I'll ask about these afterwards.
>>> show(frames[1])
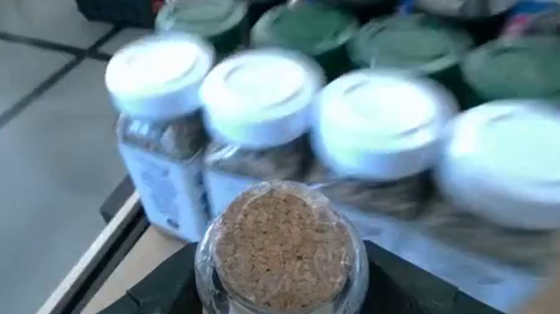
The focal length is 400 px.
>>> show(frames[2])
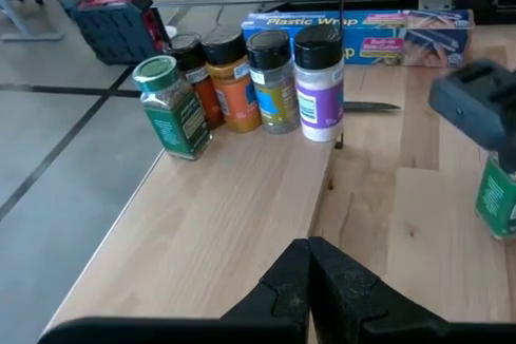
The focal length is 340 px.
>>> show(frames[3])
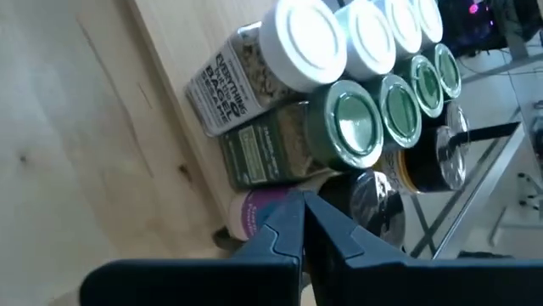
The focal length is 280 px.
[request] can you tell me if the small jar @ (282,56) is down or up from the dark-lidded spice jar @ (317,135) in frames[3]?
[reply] up
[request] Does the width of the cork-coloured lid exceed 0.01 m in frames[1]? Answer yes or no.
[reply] yes
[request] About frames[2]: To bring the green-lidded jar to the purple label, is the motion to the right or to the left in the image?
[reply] right
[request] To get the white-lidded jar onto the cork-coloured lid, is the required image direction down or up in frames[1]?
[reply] down
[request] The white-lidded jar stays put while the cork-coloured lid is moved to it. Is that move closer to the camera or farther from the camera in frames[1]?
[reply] farther
